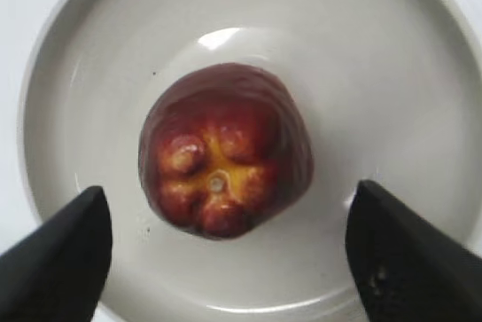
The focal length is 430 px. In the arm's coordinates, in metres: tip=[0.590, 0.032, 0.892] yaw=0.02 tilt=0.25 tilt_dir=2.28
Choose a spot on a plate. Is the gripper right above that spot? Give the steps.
Plate: pixel (412, 65)
Spot straight below the gripper: (244, 183)
Offset right in the image ≈ 0.071 m
Offset up in the image ≈ 0.035 m
Image right, in the arm's axes = (cos(yaw), sin(yaw)) = (cos(0.02), sin(0.02)) = (1.000, 0.020)
Image up, in the arm's axes = (-sin(yaw), cos(yaw)) = (-0.020, 1.000)
Move = offset right · image right + offset up · image up = 0.071 · (1.000, 0.020) + 0.035 · (-0.020, 1.000) = (0.070, 0.036) m
Target = tip + move = (0.590, 0.032) + (0.070, 0.036) = (0.660, 0.068) m
Length of the move = √(0.070² + 0.036²) = 0.079 m
Lined up (within 0.02 m)? 0.079 ≥ 0.02, so no
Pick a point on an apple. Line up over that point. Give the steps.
Apple: pixel (224, 149)
Spot straight below the gripper: (244, 183)
Offset right in the image ≈ -0.007 m
Offset up in the image ≈ 0.012 m
Image right, in the arm's axes = (cos(yaw), sin(yaw)) = (cos(0.02), sin(0.02)) = (1.000, 0.020)
Image up, in the arm's axes = (-sin(yaw), cos(yaw)) = (-0.020, 1.000)
Move = offset right · image right + offset up · image up = -0.007 · (1.000, 0.020) + 0.012 · (-0.020, 1.000) = (-0.007, 0.012) m
Target = tip + move = (0.590, 0.032) + (-0.007, 0.012) = (0.583, 0.044) m
Length of the move = √((-0.007)² + 0.012²) = 0.014 m
Lined up to begin with (within 0.02 m)? 0.014 < 0.02, so yes
